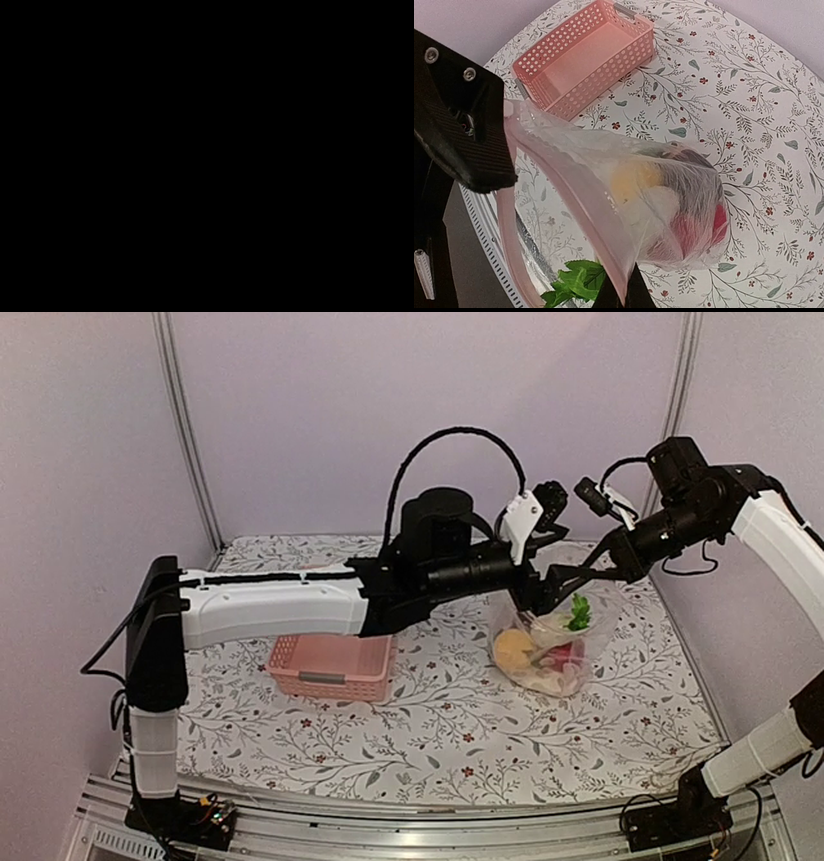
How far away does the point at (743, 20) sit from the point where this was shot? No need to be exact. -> about 428 mm
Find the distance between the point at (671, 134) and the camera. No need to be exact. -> about 389 mm
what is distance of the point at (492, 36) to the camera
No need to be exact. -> about 625 mm
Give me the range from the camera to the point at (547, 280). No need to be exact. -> about 365 mm
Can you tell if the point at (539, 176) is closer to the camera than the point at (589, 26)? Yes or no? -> yes
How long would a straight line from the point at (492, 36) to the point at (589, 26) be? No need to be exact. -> about 414 mm
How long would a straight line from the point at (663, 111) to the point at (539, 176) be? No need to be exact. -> about 284 mm
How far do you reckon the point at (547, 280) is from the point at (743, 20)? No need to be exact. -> about 749 mm
